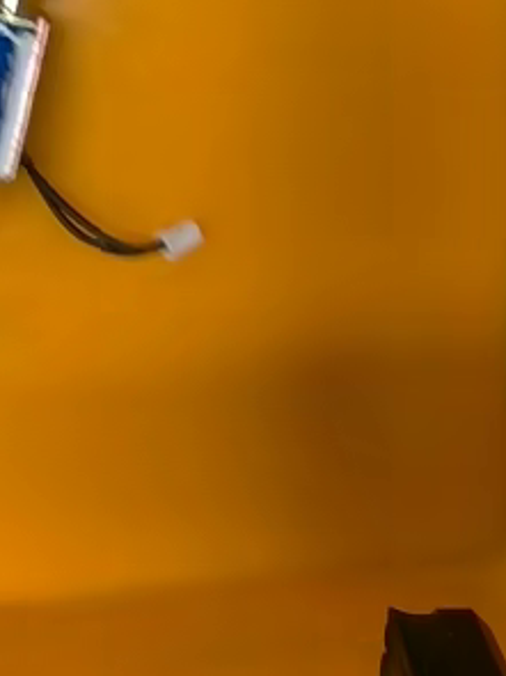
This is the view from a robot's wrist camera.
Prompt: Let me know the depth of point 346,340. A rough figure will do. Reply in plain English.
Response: Close to 20 cm.

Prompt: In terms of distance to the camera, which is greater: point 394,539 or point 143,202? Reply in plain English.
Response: My answer is point 394,539.

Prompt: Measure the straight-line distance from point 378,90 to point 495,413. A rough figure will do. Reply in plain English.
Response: 8 cm

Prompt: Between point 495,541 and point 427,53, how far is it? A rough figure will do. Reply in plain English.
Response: Approximately 12 cm.

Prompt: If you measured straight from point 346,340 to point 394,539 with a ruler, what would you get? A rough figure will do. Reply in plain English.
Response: Straight line: 5 cm.

